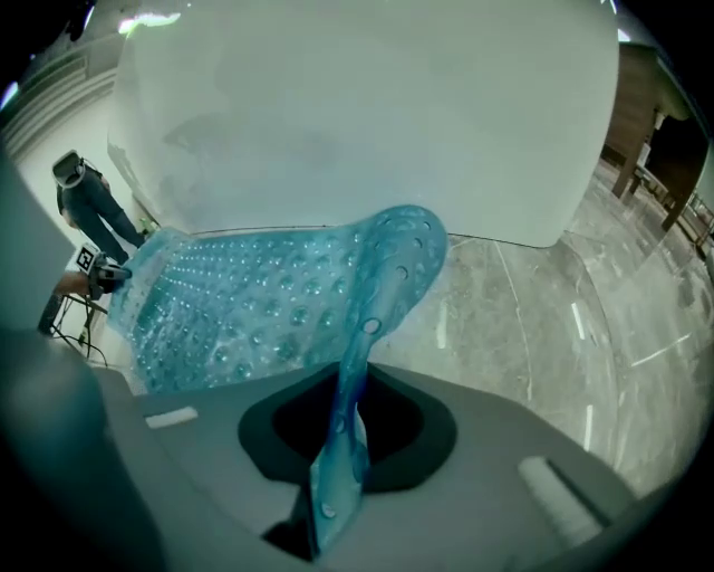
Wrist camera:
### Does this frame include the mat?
yes

